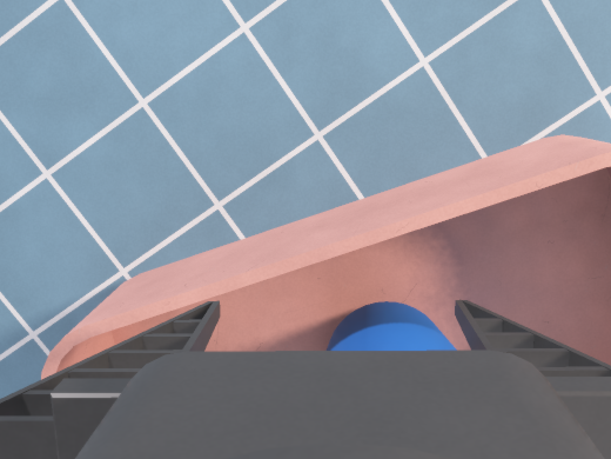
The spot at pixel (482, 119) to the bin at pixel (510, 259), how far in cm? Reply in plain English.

The 3D distance between the spot at pixel (482, 119) and the bin at pixel (510, 259) comes to 5.4 cm.

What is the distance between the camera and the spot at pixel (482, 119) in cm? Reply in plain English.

Relative to the camera, the spot at pixel (482, 119) sits at a depth of 23.5 cm.

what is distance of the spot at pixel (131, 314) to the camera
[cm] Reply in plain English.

The depth at the spot at pixel (131, 314) is 19.8 cm.

